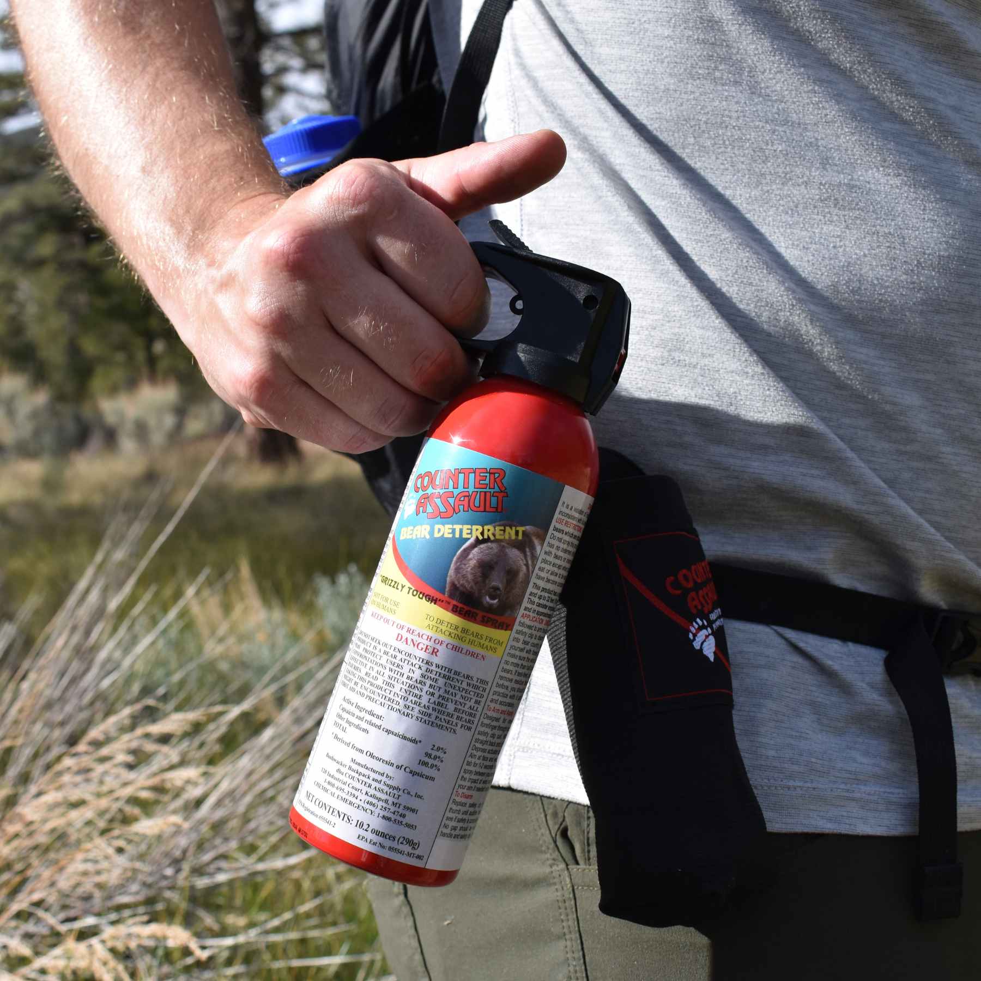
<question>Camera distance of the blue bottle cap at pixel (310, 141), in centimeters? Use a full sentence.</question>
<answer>From where the picture was taken, the blue bottle cap at pixel (310, 141) is about 69.8 centimeters away.</answer>
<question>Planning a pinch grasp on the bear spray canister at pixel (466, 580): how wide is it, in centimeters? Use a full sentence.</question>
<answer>The estimated width of the bear spray canister at pixel (466, 580) is 6.5 centimeters.</answer>
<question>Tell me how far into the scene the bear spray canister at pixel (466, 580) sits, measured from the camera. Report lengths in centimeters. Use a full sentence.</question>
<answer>In this image, the depth of the bear spray canister at pixel (466, 580) is roughly 52.8 centimeters.</answer>
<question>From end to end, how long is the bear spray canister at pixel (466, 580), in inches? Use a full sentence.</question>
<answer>Measured end to end, the bear spray canister at pixel (466, 580) is approximately 9.3 inches.</answer>
